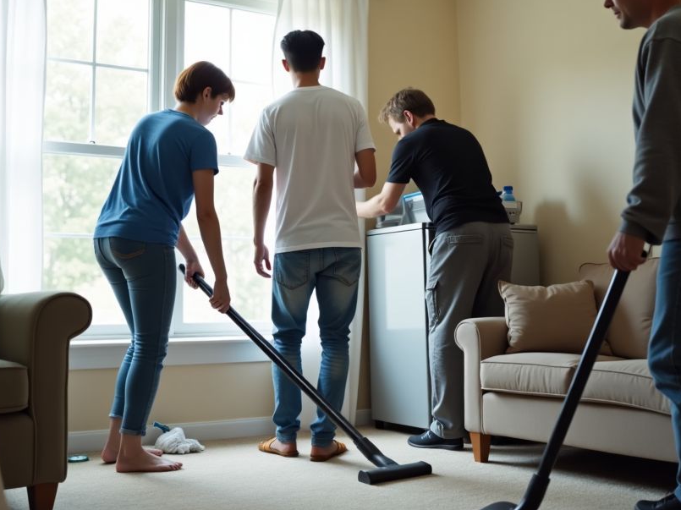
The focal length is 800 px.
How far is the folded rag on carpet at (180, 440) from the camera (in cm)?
337.0
